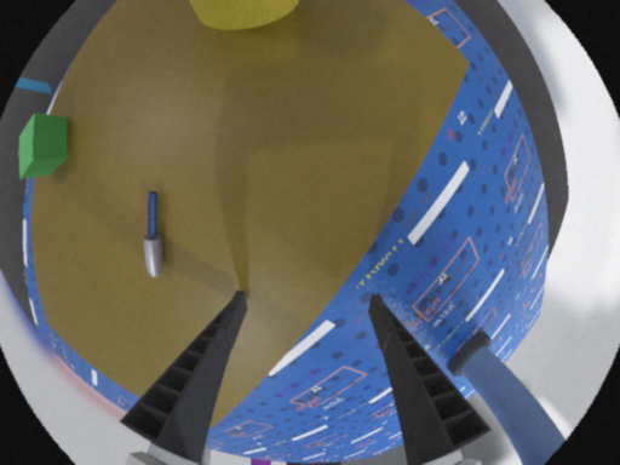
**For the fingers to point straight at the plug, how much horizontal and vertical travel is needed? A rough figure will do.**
10 cm left / 5 cm up

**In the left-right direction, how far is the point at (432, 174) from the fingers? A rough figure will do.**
10 cm right

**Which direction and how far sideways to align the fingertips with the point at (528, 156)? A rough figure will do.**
30 cm right

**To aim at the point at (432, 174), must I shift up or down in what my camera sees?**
Up

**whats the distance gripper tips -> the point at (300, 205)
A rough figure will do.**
6 cm

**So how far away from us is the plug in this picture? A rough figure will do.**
10 cm

